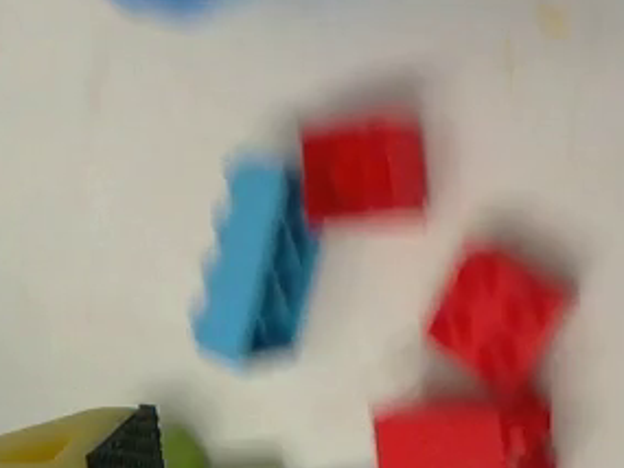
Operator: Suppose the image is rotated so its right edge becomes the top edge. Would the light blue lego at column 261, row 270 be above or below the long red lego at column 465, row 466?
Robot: below
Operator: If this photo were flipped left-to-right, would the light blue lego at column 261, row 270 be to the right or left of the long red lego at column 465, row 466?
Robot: right
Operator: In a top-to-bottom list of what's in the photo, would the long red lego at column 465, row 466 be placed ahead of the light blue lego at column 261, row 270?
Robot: no
